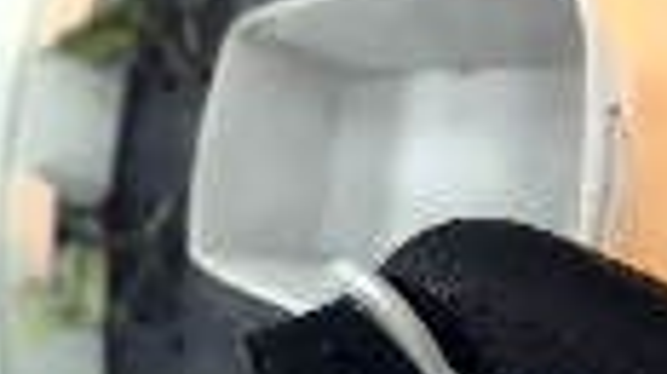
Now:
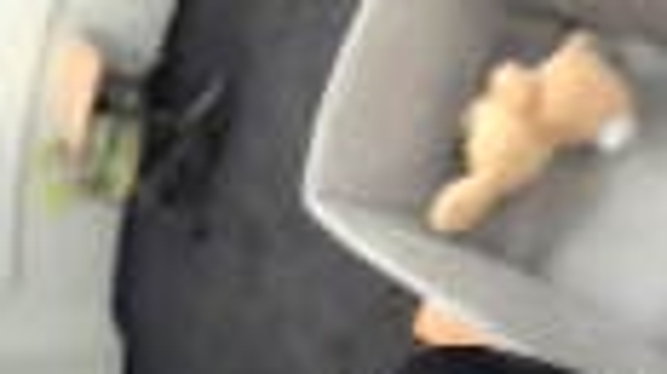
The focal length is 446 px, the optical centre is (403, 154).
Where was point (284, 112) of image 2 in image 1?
hidden
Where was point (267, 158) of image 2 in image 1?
hidden
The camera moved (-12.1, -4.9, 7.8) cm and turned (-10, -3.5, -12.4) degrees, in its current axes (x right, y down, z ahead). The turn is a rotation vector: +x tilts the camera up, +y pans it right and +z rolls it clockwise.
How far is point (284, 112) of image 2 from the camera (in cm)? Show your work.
In image 1: hidden, so can't triangulate
Depth by eye ≈ 160.8 cm
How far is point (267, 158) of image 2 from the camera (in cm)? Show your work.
In image 1: hidden, so can't triangulate
Depth by eye ≈ 163.3 cm
